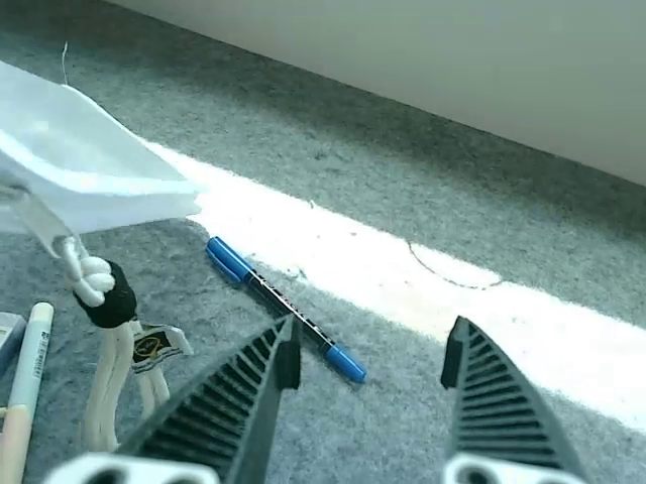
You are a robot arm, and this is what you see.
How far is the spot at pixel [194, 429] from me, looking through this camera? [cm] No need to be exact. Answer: Approximately 8 cm
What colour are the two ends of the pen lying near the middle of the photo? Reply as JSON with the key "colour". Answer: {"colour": "blue"}
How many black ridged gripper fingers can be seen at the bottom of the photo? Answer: There are two black ridged gripper fingers.
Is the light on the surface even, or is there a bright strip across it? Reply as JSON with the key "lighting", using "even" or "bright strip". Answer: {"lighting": "bright strip"}
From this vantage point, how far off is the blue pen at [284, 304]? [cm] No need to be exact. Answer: Approximately 29 cm
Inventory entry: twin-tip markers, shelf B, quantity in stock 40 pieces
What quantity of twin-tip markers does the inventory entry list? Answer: 40 pieces
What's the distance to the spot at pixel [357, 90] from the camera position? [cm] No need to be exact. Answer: Approximately 50 cm
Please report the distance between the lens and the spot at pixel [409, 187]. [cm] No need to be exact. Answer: Approximately 40 cm
